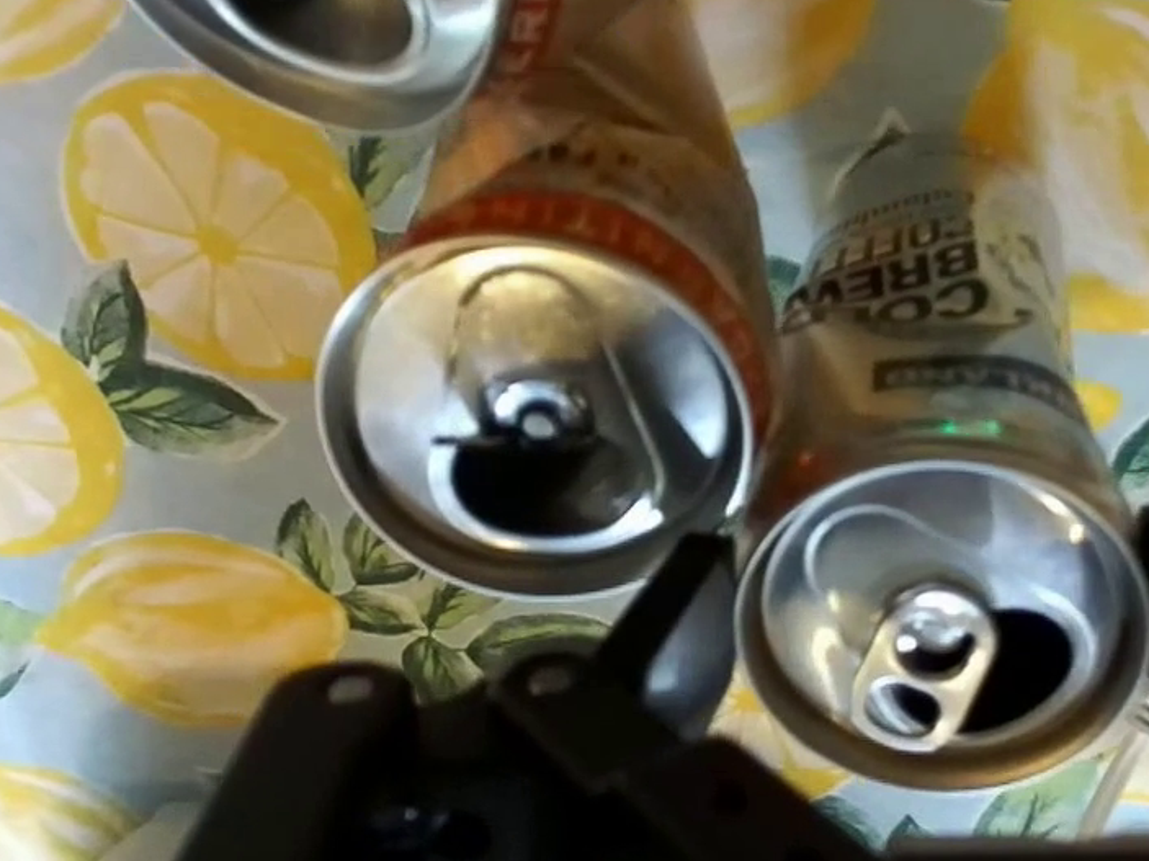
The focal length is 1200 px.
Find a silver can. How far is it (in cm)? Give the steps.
Pixel: (947, 613)
Opposite edges: (755, 509), (1085, 427)
Size in pixels = √((1085 − 755)² + (509 − 427)²) = 340 px
Actual size ≈ 4.5 cm
Distance from the camera = focal length × actual size / size in pixels = 1200 × 4.5 / 340 = 15.9 cm
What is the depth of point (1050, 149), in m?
0.28
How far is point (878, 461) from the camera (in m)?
0.14
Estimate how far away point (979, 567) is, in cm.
14.6
